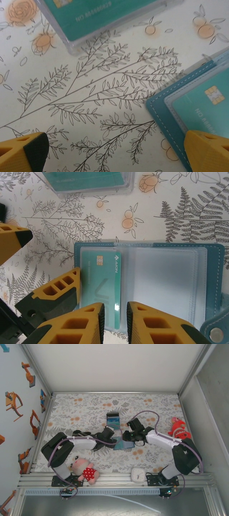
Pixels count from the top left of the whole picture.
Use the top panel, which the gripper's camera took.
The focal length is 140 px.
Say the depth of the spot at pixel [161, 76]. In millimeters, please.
107 millimeters
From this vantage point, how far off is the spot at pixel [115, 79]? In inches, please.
4.3 inches
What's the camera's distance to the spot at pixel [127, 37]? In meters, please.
0.114 meters
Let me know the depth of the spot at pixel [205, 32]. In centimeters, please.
11.0 centimeters
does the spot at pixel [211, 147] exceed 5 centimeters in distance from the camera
yes
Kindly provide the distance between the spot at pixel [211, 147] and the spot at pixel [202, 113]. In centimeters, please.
3.0 centimeters
